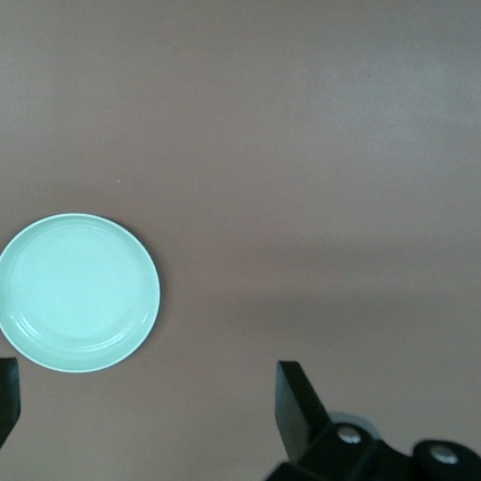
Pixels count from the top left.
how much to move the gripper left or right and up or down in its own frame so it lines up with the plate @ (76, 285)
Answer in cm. left: 11.5 centimeters and down: 7.7 centimeters
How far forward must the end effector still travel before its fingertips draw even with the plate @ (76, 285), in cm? 37.5 centimeters
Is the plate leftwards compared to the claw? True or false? true
